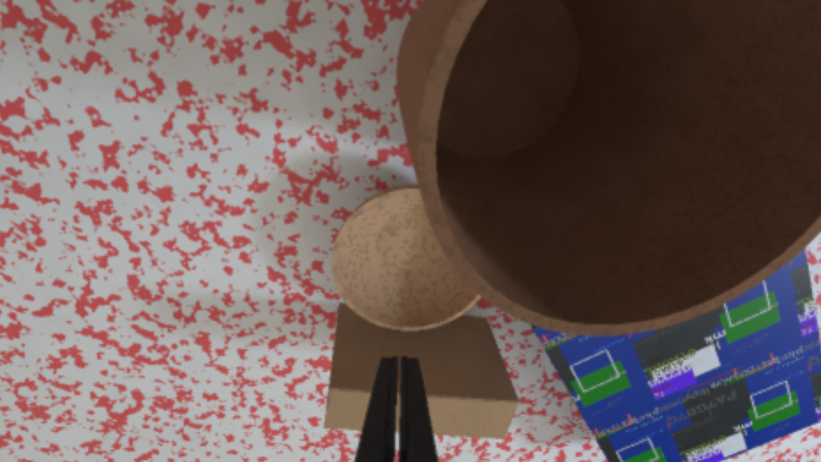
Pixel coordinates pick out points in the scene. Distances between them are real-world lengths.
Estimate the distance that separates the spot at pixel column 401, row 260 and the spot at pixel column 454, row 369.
6.5 cm.
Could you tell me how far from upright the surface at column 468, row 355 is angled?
0 degrees.
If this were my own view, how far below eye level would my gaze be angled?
63 degrees.
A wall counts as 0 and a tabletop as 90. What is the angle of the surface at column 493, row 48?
90 degrees.
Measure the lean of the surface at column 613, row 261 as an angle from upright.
0 degrees.
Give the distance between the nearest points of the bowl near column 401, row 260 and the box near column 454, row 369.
0.6 cm.
